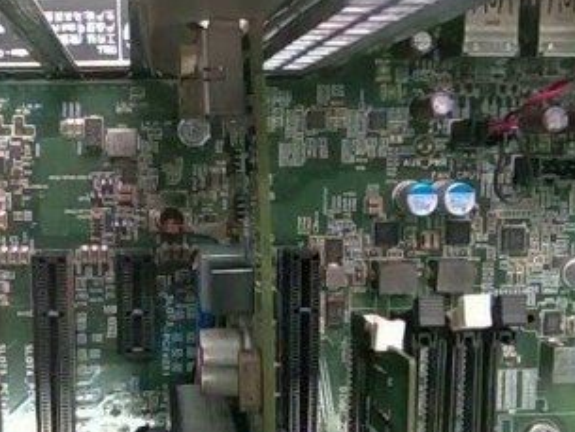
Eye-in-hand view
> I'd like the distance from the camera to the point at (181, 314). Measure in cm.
18.7 cm
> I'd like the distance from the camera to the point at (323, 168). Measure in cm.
19.2 cm
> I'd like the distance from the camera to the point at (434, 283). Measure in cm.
19.6 cm
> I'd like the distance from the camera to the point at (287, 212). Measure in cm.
19.1 cm
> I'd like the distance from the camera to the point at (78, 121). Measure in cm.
17.9 cm
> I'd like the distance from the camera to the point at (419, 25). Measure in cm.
12.4 cm
